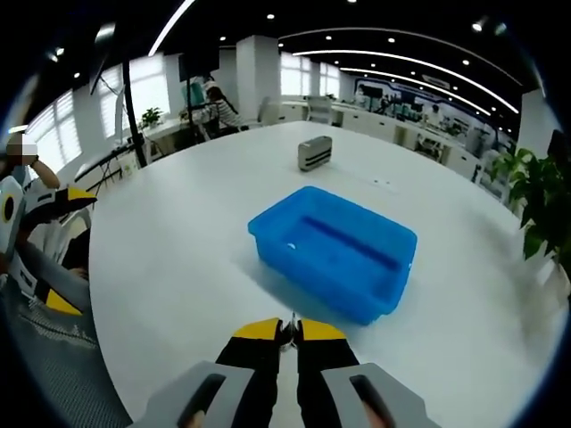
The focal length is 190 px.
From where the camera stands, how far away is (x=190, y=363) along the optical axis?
0.126 m

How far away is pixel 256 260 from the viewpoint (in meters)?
0.228

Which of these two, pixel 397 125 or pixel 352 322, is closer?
pixel 352 322

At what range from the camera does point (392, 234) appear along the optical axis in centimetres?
20.8

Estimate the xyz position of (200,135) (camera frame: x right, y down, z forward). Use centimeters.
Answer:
(-106.4, -112.4, 193.2)

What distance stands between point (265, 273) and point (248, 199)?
6.46 inches

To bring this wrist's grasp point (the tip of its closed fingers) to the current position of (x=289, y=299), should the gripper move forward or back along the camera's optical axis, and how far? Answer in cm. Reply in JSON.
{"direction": "forward", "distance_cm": 6.3}

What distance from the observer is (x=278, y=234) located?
0.808 ft

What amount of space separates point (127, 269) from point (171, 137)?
8.874ft

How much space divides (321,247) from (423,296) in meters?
0.153

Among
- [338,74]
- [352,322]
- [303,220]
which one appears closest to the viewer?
[352,322]

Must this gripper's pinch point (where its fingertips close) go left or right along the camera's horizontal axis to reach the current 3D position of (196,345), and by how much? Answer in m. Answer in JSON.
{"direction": "left", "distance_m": 0.092}

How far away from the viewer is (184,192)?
35.8cm

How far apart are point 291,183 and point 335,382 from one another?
0.364 metres

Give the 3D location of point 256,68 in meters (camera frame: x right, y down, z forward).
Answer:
(-0.654, -3.373, 2.880)

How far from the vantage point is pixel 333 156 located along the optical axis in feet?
1.704

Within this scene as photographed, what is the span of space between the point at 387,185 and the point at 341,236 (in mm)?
241

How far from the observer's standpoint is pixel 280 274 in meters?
0.212

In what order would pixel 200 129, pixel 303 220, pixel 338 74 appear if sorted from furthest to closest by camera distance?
1. pixel 338 74
2. pixel 200 129
3. pixel 303 220

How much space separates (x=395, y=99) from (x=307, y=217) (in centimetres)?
588.3

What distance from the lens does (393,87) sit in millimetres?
3589

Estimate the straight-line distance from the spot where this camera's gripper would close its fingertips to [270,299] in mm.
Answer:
68

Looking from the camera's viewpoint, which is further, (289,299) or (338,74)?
(338,74)

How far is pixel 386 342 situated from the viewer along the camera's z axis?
0.475 feet

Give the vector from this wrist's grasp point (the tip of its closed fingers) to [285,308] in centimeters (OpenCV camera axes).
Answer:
(-0.6, 2.0, 5.5)

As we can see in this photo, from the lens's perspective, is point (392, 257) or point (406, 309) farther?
point (392, 257)

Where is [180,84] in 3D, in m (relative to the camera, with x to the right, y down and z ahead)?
(-2.476, -3.337, 2.884)
